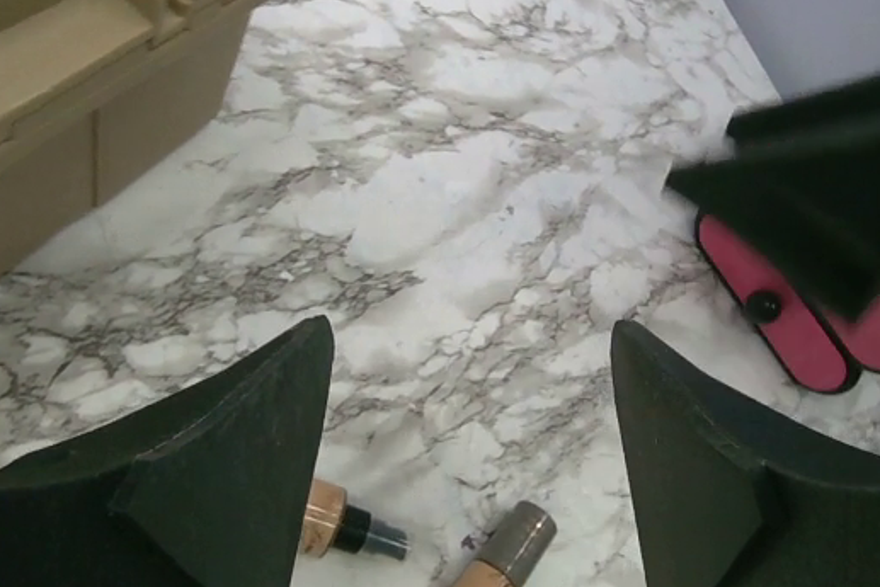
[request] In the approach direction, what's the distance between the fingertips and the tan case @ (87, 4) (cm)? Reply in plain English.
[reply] About 12.8 cm.
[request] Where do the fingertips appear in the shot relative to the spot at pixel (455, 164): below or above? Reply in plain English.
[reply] The fingertips appear below the spot at pixel (455, 164) in the shot.
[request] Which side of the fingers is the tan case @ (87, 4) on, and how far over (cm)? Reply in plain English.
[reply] Best guess: 13.4 cm left.
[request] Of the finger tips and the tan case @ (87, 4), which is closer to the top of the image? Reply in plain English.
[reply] The tan case @ (87, 4) is closer to the top edge than the finger tips.
